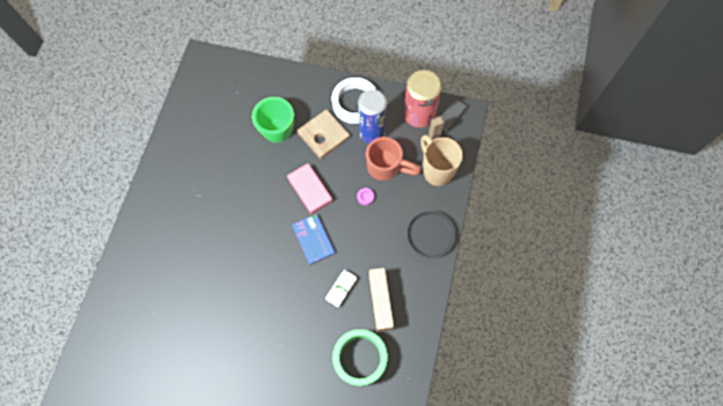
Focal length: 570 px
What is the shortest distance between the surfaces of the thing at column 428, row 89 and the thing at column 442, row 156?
~0.047 m

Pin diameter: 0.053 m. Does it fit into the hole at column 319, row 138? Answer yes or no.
no

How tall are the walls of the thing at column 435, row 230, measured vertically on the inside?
~0.012 m

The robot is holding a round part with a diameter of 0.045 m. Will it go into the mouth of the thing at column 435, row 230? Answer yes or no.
yes

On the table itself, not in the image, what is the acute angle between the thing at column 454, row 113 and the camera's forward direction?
~41 deg

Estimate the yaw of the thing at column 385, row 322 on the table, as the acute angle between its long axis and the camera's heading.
~4 deg

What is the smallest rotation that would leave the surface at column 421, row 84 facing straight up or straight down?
~0 deg

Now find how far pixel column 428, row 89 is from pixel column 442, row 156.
~0.143 m

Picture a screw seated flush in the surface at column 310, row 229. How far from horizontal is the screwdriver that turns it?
~90 deg

